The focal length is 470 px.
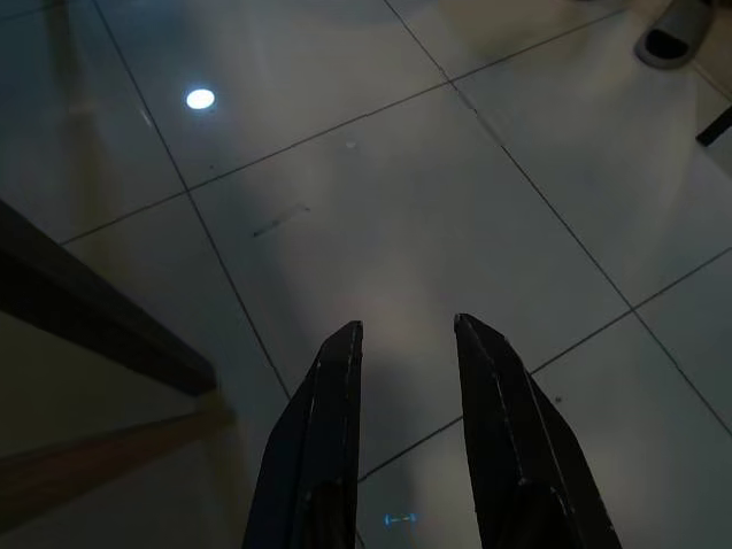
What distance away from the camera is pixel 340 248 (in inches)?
33.27

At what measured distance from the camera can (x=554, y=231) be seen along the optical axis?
2.857 ft

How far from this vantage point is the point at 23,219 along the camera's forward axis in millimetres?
308

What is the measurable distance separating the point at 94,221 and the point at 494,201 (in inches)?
29.25

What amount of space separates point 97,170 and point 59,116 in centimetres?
16.0

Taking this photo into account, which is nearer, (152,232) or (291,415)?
(291,415)

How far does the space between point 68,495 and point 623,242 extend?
2.967 ft

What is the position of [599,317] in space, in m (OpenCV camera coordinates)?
(0.408, 0.076, 0.815)

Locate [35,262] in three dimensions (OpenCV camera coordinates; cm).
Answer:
(-21.2, -0.8, 29.9)

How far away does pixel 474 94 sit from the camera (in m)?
0.980

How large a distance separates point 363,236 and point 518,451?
31.07 inches

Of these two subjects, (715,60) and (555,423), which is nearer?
(555,423)

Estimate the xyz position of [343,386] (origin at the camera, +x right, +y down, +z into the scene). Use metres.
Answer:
(-0.004, 0.021, 0.086)

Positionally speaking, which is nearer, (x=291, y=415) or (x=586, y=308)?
(x=291, y=415)

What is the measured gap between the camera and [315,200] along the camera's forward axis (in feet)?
2.880

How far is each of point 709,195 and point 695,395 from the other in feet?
1.324

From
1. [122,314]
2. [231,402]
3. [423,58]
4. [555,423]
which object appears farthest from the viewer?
[423,58]

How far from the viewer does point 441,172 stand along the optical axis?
907 mm

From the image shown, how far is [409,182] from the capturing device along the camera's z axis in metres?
0.897

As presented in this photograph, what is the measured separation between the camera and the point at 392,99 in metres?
0.969

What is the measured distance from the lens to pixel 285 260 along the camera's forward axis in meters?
0.834

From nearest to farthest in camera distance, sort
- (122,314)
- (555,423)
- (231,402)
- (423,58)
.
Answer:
(555,423) → (122,314) → (231,402) → (423,58)

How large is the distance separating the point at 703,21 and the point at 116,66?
1269 mm
